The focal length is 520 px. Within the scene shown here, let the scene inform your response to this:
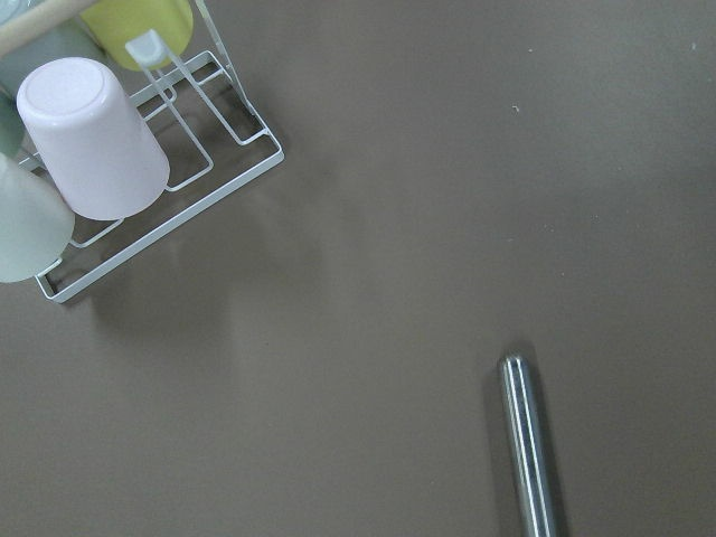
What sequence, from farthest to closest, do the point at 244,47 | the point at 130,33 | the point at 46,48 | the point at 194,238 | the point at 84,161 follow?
the point at 244,47
the point at 194,238
the point at 130,33
the point at 46,48
the point at 84,161

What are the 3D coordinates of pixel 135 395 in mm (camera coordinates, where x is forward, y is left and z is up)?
(404, 173, -96)

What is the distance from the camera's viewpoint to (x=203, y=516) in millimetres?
376

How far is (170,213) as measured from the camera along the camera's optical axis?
446 millimetres

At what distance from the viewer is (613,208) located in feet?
1.403

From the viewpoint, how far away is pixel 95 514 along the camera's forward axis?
0.380 m

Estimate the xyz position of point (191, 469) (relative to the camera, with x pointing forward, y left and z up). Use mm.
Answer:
(385, 124, -147)

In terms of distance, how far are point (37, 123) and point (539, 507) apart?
399 mm

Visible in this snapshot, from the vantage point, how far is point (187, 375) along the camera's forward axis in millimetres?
406

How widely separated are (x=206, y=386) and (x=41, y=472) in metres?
0.137

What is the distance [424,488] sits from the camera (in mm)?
374

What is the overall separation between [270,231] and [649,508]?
350 mm

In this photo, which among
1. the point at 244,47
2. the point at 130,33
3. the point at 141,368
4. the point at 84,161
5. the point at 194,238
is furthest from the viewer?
the point at 244,47

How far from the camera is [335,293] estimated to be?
1.374ft

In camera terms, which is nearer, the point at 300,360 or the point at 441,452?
the point at 441,452

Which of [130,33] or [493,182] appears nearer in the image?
[130,33]

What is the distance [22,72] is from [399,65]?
0.981 feet

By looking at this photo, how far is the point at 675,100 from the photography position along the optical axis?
0.454 metres

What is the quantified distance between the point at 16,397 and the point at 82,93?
0.255 metres

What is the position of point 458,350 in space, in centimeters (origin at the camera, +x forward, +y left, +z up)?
(40.1, -7.7, -6.1)

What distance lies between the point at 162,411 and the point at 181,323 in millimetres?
68

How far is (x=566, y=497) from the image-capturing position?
36.7 centimetres
